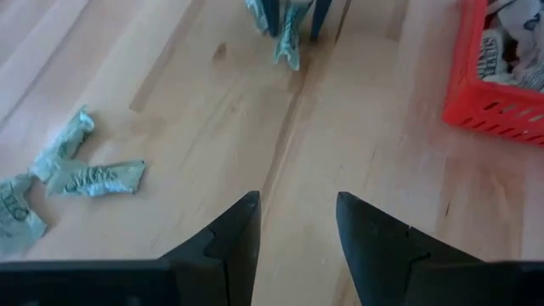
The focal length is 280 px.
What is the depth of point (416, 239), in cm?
6.7
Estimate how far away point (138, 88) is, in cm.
20.7
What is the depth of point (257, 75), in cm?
20.3
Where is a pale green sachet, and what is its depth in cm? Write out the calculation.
Pixel: (61, 150)
Opposite edges: (37, 176), (90, 117)
Apparent size = √((90 - 37)² + (176 - 117)²) = 79 px
True size ≈ 5.2 cm
Depth = focal length · true size / apparent size = 280 · 5.2 / 79 = 18.4 cm
